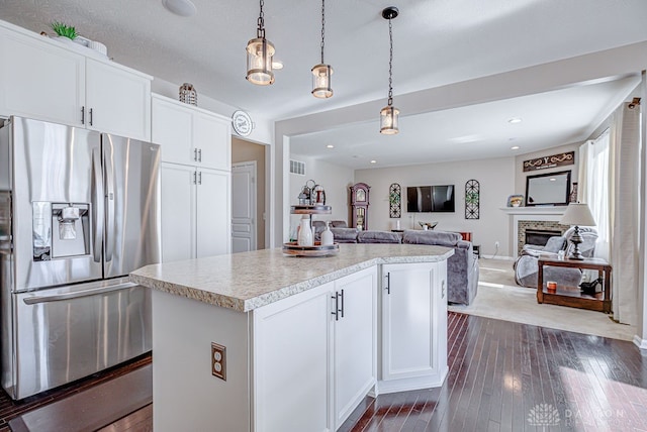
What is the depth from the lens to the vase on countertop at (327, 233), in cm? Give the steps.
Opposite edges: (326, 221), (329, 246)
True size across the line of sight ≈ 17.0 cm
Size in the image = √((329 - 326)² + (246 - 221)²) = 25 px
Focal length ≈ 310 px
Distance = focal length · true size / size in the image = 310 · 17.0 / 25 = 210.8 cm
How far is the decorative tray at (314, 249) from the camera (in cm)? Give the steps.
Opposite edges: (282, 249), (339, 250)
True size across the line of sight ≈ 35.7 cm
Size in the image = √((339 - 282)² + (250 - 249)²) = 57 px
Distance = focal length · true size / size in the image = 310 · 35.7 / 57 = 194.2 cm
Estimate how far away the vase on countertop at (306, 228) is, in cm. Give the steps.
Opposite edges: (305, 214), (305, 246)
True size across the line of sight ≈ 20.8 cm
Size in the image = 246 - 214 = 32 px
Distance = focal length · true size / size in the image = 310 · 20.8 / 32 = 201.5 cm
